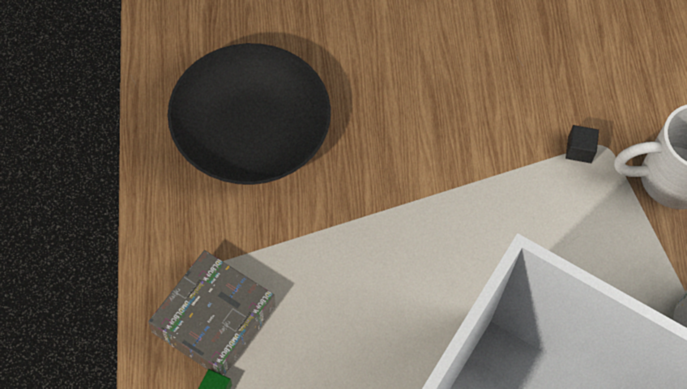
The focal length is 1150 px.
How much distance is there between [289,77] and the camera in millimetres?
1122

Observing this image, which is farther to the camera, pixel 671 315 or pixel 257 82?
pixel 257 82

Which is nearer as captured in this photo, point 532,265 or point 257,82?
point 532,265

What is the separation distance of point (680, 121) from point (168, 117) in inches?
18.81

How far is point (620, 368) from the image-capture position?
95.7 centimetres

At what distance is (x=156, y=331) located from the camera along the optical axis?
1.003 m

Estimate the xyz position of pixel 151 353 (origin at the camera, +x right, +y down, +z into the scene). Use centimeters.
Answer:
(-17.0, 14.0, 101.3)

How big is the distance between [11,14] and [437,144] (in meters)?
1.324

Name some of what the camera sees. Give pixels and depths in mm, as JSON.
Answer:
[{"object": "cube", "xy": [582, 143], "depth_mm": 1089}, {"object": "bowl", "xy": [249, 113], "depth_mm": 1118}]

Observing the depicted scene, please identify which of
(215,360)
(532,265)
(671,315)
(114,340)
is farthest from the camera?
(114,340)

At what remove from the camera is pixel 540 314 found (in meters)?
0.960

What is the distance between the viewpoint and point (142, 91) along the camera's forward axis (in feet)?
3.708

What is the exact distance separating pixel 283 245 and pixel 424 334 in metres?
0.153

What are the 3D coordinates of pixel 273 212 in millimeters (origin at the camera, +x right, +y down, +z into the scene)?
(-66, 17, 1076)

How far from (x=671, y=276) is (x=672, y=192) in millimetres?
78

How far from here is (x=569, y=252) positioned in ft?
3.502

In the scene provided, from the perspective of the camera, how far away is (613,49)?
1169mm

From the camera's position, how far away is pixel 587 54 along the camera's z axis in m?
1.165
